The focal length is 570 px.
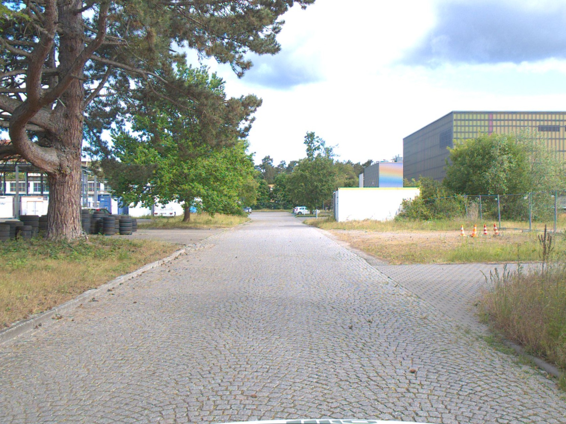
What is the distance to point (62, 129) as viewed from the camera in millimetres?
17068

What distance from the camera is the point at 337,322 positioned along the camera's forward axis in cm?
763

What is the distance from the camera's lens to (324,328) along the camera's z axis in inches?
287

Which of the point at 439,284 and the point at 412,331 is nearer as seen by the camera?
the point at 412,331

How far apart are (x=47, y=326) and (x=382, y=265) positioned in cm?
928

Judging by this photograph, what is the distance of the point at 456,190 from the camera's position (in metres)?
46.0

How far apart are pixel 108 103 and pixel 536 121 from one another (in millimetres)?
45313

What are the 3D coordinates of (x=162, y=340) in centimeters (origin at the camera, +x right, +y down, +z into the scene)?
(-141, 143, 675)

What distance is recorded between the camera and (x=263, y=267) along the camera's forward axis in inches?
575

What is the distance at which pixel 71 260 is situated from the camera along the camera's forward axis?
44.0 ft

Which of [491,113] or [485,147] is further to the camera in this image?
[491,113]

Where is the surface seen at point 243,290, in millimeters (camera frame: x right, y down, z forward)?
(-715, 1363, 10416)

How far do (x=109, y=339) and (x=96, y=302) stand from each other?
11.0 ft

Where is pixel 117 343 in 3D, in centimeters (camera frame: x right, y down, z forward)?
(-189, 144, 662)

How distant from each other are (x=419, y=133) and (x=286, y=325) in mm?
65563

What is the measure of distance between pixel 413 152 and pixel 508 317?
6794cm

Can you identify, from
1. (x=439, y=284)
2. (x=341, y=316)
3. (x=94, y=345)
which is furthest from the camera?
(x=439, y=284)

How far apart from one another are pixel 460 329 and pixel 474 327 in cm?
18

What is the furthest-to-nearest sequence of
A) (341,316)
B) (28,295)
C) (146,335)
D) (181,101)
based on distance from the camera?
(181,101) > (28,295) > (341,316) > (146,335)

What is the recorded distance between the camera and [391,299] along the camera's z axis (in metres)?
9.56

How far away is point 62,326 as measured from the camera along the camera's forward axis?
801 centimetres

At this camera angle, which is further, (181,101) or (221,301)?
(181,101)

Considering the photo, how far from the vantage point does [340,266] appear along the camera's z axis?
14.6 m
